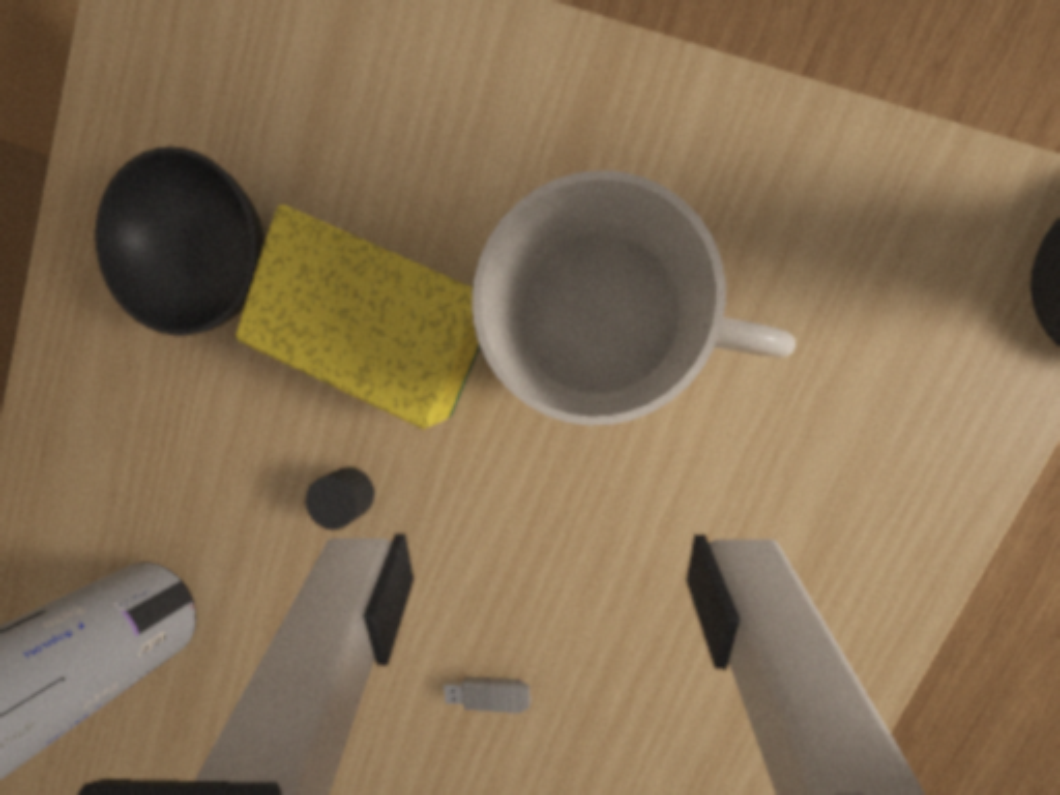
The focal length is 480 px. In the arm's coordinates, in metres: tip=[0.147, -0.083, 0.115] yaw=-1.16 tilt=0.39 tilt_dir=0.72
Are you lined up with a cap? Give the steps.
Cap: at (340, 497)
Where the gripper would land: (584, 421)
Error right in the image ≈ -0.135 m
Error up in the image ≈ -0.042 m
Image right, in the arm's axes = (cos(yaw), sin(yaw)) = (cos(-1.16), sin(-1.16)) = (0.399, -0.917)
Image up, in the arm's axes = (-sin(yaw), cos(yaw)) = (0.917, 0.399)
Move = error right · image right + error up · image up = -0.135 · (0.399, -0.917) + (-0.042) · (0.917, 0.399) = (-0.092, 0.107) m
Goal = tip + move = (0.147, -0.083) + (-0.092, 0.107) = (0.055, 0.024) m
Distance to move = √((-0.092)² + 0.107²) = 0.141 m
Lined up (within 0.02 m)? 0.141 ≥ 0.02, so no
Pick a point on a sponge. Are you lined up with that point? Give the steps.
Sponge: at (361, 319)
Where the gripper would land: (584, 421)
Error right in the image ≈ -0.108 m
Error up in the image ≈ 0.056 m
Image right, in the arm's axes = (cos(yaw), sin(yaw)) = (cos(-1.16), sin(-1.16)) = (0.399, -0.917)
Image up, in the arm's axes = (-sin(yaw), cos(yaw)) = (0.917, 0.399)
Move = error right · image right + error up · image up = -0.108 · (0.399, -0.917) + 0.056 · (0.917, 0.399) = (0.008, 0.121) m
Goal = tip + move = (0.147, -0.083) + (0.008, 0.121) = (0.155, 0.038) m
Distance to move = √(0.008² + 0.121²) = 0.121 m
Lined up (within 0.02 m)? 0.121 ≥ 0.02, so no
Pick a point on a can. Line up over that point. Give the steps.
Can: at (85, 653)
Where the gripper would land: (584, 421)
Error right in the image ≈ -0.257 m
Error up in the image ≈ -0.116 m
Image right, in the arm's axes = (cos(yaw), sin(yaw)) = (cos(-1.16), sin(-1.16)) = (0.399, -0.917)
Image up, in the arm's axes = (-sin(yaw), cos(yaw)) = (0.917, 0.399)
Move = error right · image right + error up · image up = -0.257 · (0.399, -0.917) + (-0.116) · (0.917, 0.399) = (-0.209, 0.189) m
Goal = tip + move = (0.147, -0.083) + (-0.209, 0.189) = (-0.062, 0.106) m
Distance to move = √((-0.209)² + 0.189²) = 0.282 m
Lined up to begin with (within 0.02 m)? 0.282 ≥ 0.02, so no
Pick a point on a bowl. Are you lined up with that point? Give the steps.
Bowl: at (177, 241)
Where the gripper would land: (584, 421)
Error right in the image ≈ -0.243 m
Error up in the image ≈ 0.106 m
Image right, in the arm's axes = (cos(yaw), sin(yaw)) = (cos(-1.16), sin(-1.16)) = (0.399, -0.917)
Image up, in the arm's axes = (-sin(yaw), cos(yaw)) = (0.917, 0.399)
Move = error right · image right + error up · image up = -0.243 · (0.399, -0.917) + 0.106 · (0.917, 0.399) = (0.000, 0.265) m
Goal = tip + move = (0.147, -0.083) + (0.000, 0.265) = (0.147, 0.182) m
Distance to move = √(0.000² + 0.265²) = 0.265 m
Lined up (within 0.02 m)? 0.265 ≥ 0.02, so no
